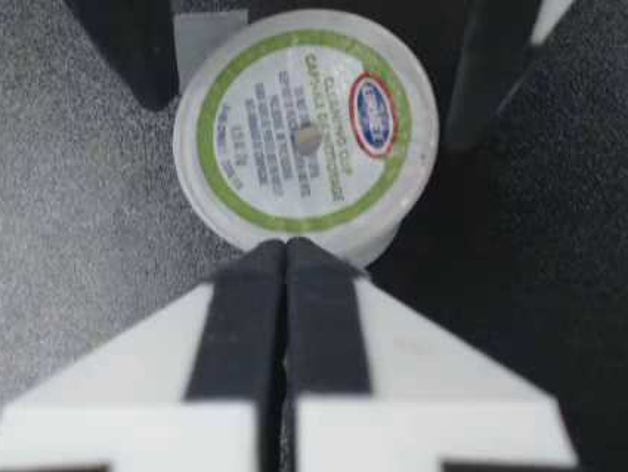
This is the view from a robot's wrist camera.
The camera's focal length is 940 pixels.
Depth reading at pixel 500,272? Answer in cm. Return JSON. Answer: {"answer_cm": 20.8}
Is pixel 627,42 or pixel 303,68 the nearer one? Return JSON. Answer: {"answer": "pixel 303,68"}
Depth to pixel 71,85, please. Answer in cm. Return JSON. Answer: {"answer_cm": 23.4}
